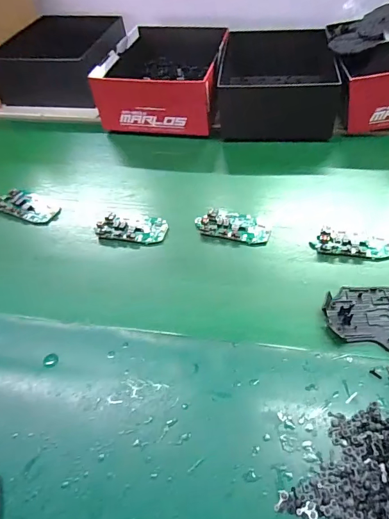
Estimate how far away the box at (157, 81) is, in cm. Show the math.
Edges: (87, 79), (215, 79)
Physical size ≈ 23.4 cm
Apparent size = 215 - 87 = 128 px
Focal length ≈ 370 px
Depth = focal length * physical size / apparent size = 370 * 23.4 / 128 = 67.6 cm
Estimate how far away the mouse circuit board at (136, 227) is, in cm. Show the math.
Edges: (95, 226), (167, 233)
Physical size ≈ 9.5 cm
Apparent size = sqrt((167 - 95)^2 + (233 - 226)^2) = 72 px
Depth = focal length * physical size / apparent size = 370 * 9.5 / 72 = 48.8 cm
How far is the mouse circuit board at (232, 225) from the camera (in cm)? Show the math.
Edges: (194, 219), (270, 236)
Physical size ≈ 10.1 cm
Apparent size = sqrt((270 - 194)^2 + (236 - 219)^2) = 78 px
Depth = focal length * physical size / apparent size = 370 * 10.1 / 78 = 47.9 cm
